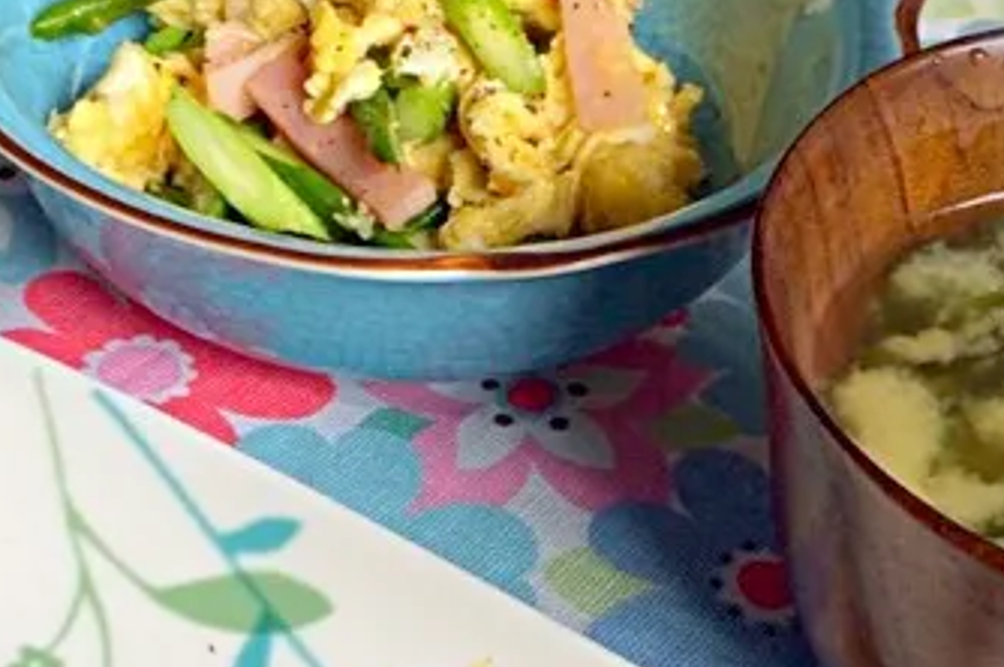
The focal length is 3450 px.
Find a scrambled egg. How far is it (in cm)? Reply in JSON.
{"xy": [395, 52], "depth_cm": 57.1}
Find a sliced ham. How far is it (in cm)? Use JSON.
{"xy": [596, 19], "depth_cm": 57.7}
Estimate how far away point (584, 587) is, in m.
0.547
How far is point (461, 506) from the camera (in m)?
0.559
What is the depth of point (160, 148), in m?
0.577
